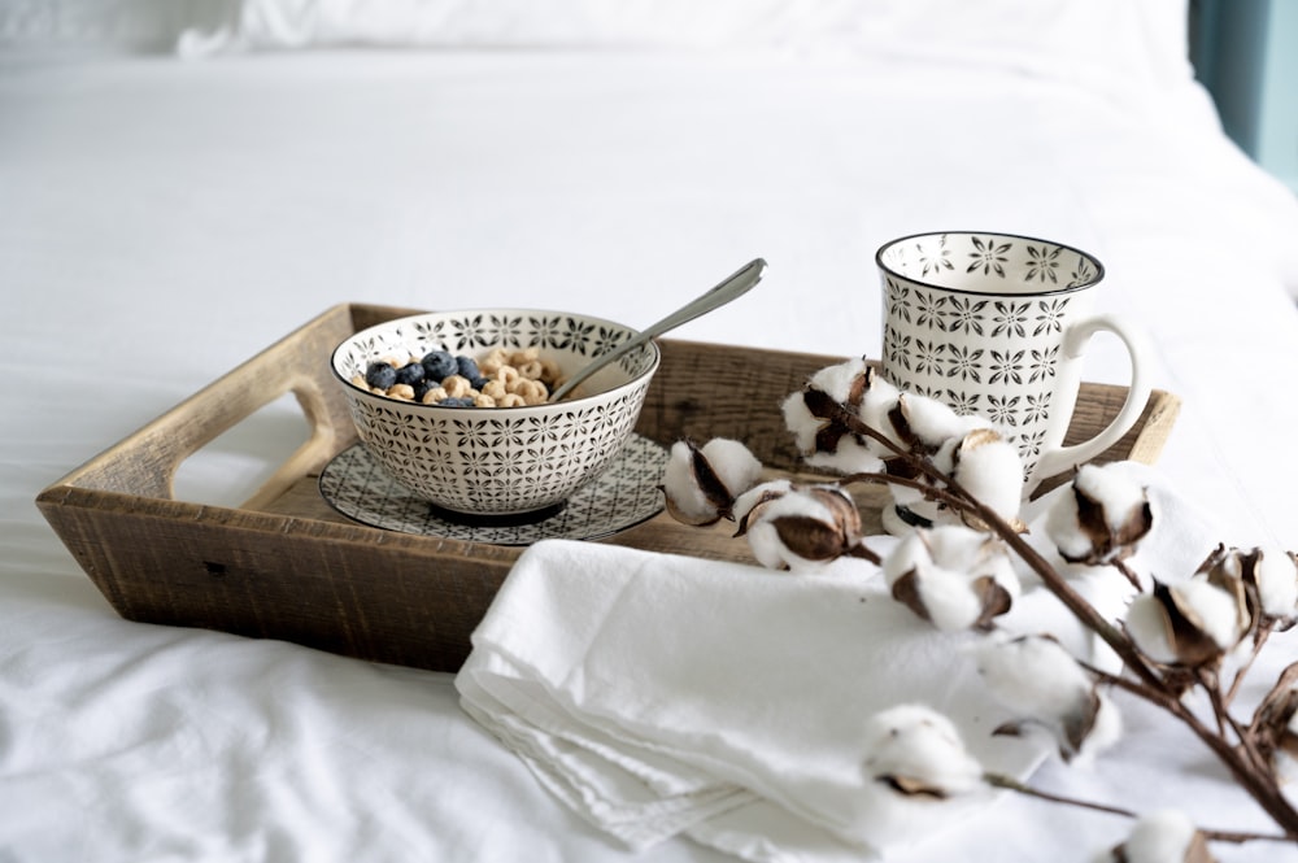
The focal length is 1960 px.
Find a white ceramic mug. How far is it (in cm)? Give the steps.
Location: (1002, 338)
Edge pixels: (885, 244), (1124, 431)
Size in pixels = √((1124 - 885)² + (431 - 244)²) = 303 px
Physical size ≈ 13.4 cm
Distance from the camera = focal length · physical size / size in pixels = 1960 · 13.4 / 303 = 86.7 cm
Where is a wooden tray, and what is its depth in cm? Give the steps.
Location: (364, 562)
Edge pixels: (68, 546), (1174, 399)
Size in pixels = √((1174 - 68)² + (546 - 399)²) = 1116 px
Physical size ≈ 46.6 cm
Distance from the camera = focal length · physical size / size in pixels = 1960 · 46.6 / 1116 = 81.8 cm
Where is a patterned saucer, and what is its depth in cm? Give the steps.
Location: (569, 522)
Edge pixels: (325, 498), (660, 498)
Size in pixels = 660 - 325 = 335 px
Physical size ≈ 15.5 cm
Distance from the camera = focal length · physical size / size in pixels = 1960 · 15.5 / 335 = 90.7 cm
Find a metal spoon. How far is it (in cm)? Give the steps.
Location: (674, 321)
Edge pixels: (549, 399), (765, 266)
Size in pixels = √((765 - 549)² + (399 - 266)²) = 254 px
Physical size ≈ 11.6 cm
Distance from the camera = focal length · physical size / size in pixels = 1960 · 11.6 / 254 = 89.5 cm
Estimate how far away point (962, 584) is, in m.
0.690
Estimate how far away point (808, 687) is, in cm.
72.4
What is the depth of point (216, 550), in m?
0.797
